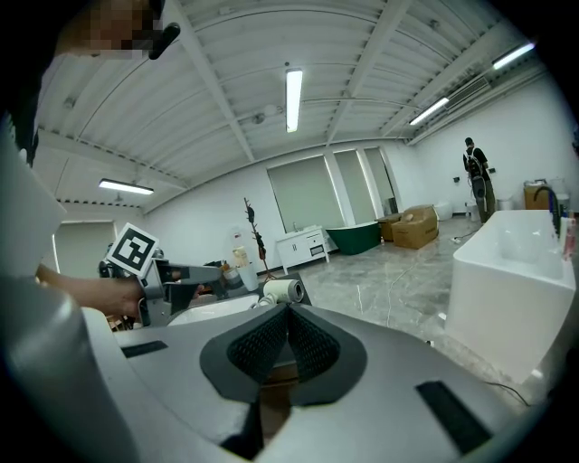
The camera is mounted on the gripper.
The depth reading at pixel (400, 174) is 11.0 ft.
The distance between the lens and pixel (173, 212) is 10.0 ft.
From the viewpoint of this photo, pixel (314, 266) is 9.4 ft away.
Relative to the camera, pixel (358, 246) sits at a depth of 8.9 ft.
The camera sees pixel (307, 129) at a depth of 8.5 ft.
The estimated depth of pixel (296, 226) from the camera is 10.6 ft.
